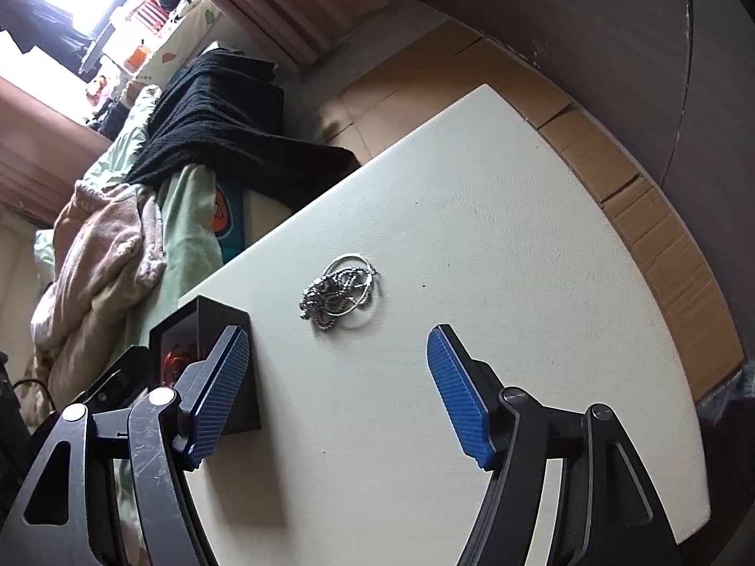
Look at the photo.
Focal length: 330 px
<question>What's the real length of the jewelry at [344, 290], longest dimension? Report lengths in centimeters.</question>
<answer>Approx. 6.0 centimeters.</answer>
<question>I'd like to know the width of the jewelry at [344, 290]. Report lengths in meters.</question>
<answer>Approx. 0.037 meters.</answer>
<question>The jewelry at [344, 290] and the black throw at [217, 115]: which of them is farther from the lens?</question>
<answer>The black throw.</answer>
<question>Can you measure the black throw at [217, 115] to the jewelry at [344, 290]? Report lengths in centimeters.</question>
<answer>Approx. 70.1 centimeters.</answer>
